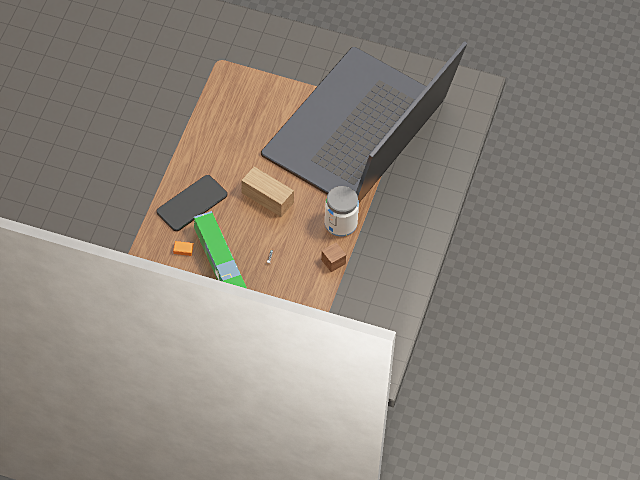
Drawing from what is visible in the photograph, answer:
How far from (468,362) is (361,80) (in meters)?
0.77

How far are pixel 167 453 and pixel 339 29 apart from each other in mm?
1521

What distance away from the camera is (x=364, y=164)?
4.46 m

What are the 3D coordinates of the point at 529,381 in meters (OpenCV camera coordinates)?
(0.491, 0.332, 4.911)

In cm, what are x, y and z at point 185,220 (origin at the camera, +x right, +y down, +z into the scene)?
(-28.1, -4.1, 437.3)

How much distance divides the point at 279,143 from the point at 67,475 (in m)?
0.88

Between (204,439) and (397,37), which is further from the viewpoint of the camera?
(397,37)

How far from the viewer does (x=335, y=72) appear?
4.59 meters

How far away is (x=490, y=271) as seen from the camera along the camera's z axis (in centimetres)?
507.4

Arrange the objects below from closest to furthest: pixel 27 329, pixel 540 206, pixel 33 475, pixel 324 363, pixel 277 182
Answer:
pixel 324 363 → pixel 27 329 → pixel 277 182 → pixel 33 475 → pixel 540 206

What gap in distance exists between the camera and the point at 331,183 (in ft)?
14.53

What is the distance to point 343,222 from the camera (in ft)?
14.17

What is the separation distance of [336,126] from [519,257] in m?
0.79

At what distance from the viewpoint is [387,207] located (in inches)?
173.78

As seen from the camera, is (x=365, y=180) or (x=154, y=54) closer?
(x=365, y=180)

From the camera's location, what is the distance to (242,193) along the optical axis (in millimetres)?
4423

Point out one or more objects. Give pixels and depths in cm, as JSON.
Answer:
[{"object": "phone", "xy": [191, 203], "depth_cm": 439.7}, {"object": "box", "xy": [217, 250], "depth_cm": 429.1}]

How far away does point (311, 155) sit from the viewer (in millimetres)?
4467
